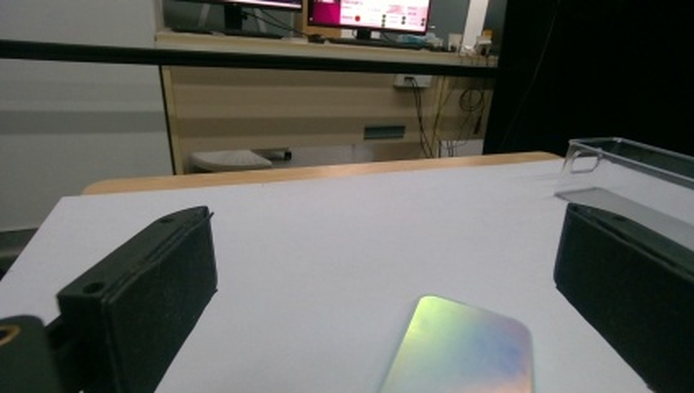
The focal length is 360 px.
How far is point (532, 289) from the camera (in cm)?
27.9
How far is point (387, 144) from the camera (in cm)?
168.7
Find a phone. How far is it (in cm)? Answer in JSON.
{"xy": [460, 346], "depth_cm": 22.1}
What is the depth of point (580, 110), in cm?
119.4
